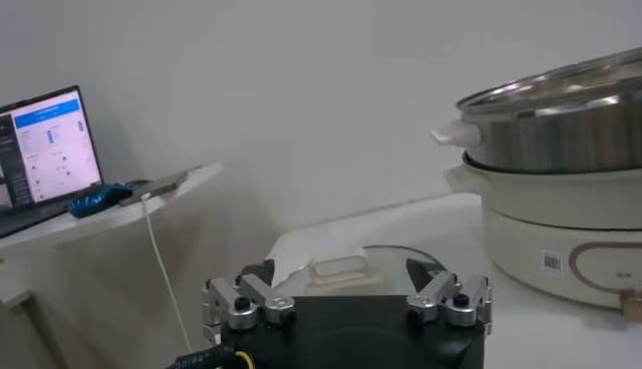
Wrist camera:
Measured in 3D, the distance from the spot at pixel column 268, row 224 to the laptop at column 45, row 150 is 54.5 cm.
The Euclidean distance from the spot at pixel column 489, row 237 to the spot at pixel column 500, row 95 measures 21.4 cm.
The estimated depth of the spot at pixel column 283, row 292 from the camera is 54.3 cm.
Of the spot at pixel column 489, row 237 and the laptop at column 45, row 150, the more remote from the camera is the laptop at column 45, row 150.
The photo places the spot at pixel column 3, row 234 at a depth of 52.6 cm.
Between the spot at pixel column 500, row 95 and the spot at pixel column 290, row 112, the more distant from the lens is the spot at pixel column 290, row 112.
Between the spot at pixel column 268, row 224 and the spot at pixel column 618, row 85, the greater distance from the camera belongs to the spot at pixel column 268, row 224.
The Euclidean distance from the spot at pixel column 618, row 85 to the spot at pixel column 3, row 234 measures 80.0 cm.
